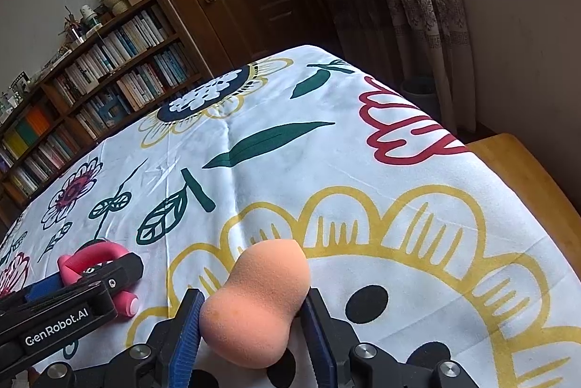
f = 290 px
Q1. is the pink soft toy seen at 246,319 over 4.7 centimetres wide
Write 1 for yes and 0 for no.
A1. 0

Q2. Please tell me the depth of the wooden bookcase as seen from the camera. A rough figure will do. Tell me briefly.
A2. Around 119 centimetres.

Q3. Please give distance of the pink soft toy seen at 246,319 from the wooden bookcase seen at 44,91. A rough figure will do. Tell me briefly.
A3. roughly 177 centimetres

Q4. How far is the pink soft toy seen at 246,319 from me, looking through this camera? A rough figure will do. Tell me briefly.
A4. Approximately 9 centimetres.

